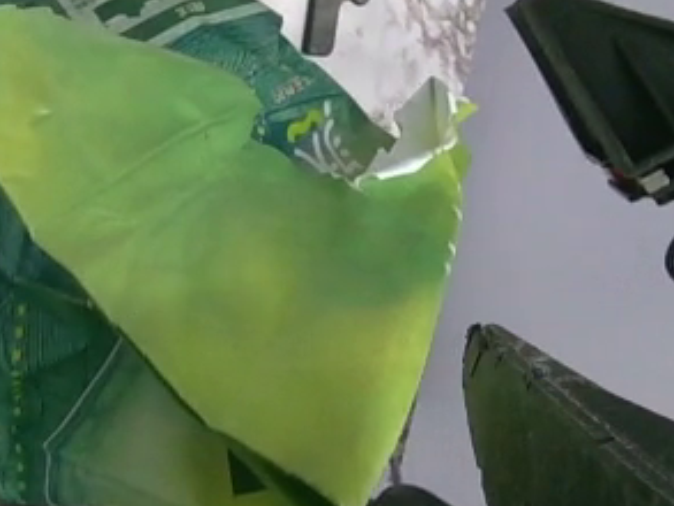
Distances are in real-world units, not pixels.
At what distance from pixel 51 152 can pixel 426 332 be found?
0.312ft

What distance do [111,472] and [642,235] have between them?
2.299ft

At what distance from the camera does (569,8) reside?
36.0cm

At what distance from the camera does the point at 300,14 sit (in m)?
0.52

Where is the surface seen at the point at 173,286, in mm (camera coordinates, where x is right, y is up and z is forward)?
(-30, -6, 164)

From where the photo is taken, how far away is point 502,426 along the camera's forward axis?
0.13 metres

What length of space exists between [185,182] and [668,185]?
9.75 inches

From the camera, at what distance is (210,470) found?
171mm

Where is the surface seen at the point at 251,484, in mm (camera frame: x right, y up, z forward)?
(-16, -43, 168)

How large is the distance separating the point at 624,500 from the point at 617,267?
2.481 ft

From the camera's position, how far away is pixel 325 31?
544 mm

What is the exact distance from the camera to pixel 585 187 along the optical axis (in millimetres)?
825

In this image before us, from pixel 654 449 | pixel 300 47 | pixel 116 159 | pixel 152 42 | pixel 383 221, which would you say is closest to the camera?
pixel 654 449

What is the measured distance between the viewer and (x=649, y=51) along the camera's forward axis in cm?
35.9

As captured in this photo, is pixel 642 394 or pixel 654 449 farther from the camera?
pixel 642 394

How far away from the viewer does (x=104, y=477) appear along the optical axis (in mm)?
183

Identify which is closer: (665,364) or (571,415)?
(571,415)

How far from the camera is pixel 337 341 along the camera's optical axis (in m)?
0.18

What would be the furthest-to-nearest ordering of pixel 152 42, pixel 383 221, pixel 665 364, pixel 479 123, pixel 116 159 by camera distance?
pixel 479 123, pixel 665 364, pixel 152 42, pixel 383 221, pixel 116 159

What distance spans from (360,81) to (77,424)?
1.540 ft

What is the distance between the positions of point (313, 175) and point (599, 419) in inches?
5.57

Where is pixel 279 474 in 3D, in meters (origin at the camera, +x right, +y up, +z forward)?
(-0.011, -0.039, 0.162)

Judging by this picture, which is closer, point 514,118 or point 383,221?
point 383,221
